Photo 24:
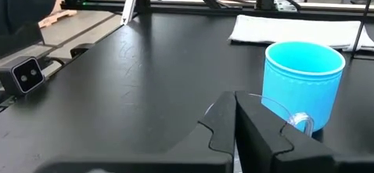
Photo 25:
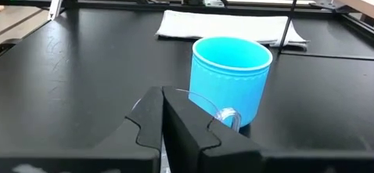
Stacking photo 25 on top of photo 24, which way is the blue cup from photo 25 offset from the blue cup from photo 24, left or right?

left

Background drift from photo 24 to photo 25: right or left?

left

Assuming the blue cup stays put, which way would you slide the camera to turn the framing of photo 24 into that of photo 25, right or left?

right

